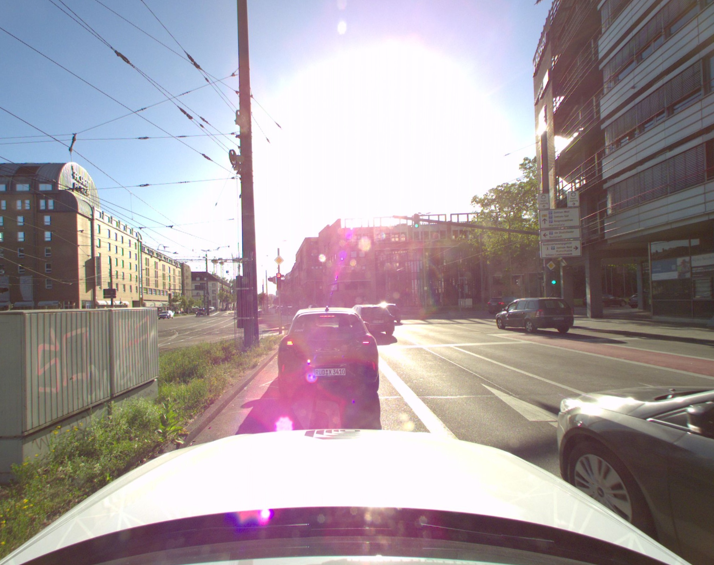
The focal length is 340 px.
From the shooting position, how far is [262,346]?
36.4 feet

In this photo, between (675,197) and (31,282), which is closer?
(675,197)

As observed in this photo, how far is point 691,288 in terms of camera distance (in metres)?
17.7

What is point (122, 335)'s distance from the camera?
412 centimetres

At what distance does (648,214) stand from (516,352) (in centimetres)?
1249

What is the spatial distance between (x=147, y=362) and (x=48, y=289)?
234 ft

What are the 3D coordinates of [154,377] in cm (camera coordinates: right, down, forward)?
(-306, 142, 479)

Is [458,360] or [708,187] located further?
[708,187]

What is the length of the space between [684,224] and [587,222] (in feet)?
29.5

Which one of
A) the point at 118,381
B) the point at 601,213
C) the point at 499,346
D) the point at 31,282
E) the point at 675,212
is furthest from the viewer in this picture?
the point at 31,282

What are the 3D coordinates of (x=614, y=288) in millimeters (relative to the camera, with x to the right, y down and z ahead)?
(59952, 1689, 85664)

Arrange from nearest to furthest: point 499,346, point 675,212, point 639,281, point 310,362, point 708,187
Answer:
1. point 310,362
2. point 499,346
3. point 708,187
4. point 675,212
5. point 639,281

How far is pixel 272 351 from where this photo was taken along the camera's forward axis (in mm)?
9993

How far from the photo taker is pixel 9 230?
5431cm

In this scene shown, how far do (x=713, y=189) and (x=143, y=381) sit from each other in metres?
19.8

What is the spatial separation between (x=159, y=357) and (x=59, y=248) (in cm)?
7066

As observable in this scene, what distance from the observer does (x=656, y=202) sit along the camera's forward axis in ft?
55.4

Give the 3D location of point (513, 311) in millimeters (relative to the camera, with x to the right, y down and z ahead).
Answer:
(7774, 1501, 17860)

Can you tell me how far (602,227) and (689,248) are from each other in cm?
569

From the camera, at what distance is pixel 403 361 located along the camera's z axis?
8.81 metres

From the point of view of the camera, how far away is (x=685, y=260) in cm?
1811

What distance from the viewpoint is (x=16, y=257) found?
54297 millimetres

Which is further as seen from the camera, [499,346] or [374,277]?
[374,277]
